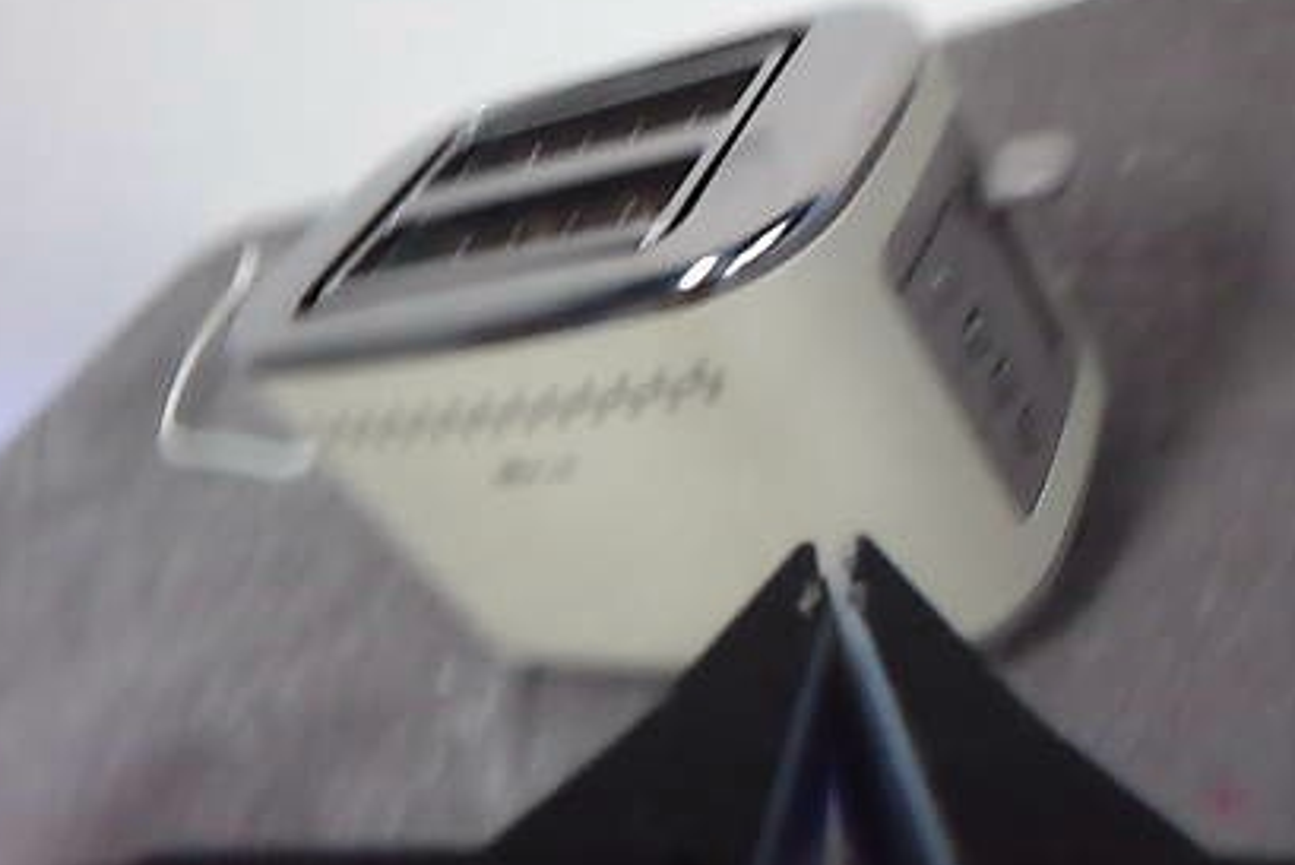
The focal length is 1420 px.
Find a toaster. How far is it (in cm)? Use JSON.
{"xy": [688, 315], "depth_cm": 37.1}
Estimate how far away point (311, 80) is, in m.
1.011
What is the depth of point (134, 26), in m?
1.019
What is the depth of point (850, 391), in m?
0.388
